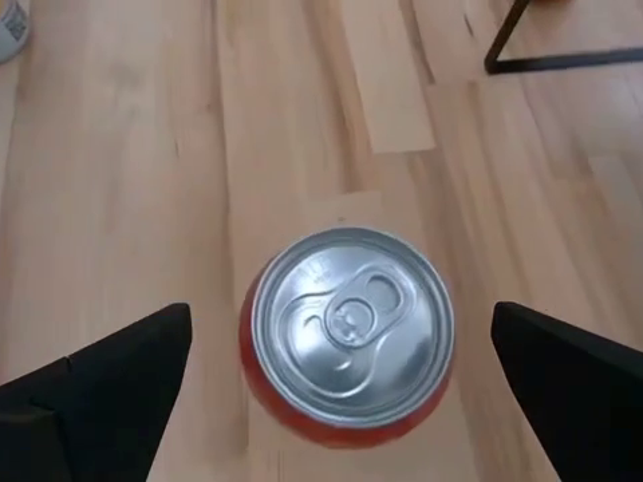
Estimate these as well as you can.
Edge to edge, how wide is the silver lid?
2.1in.
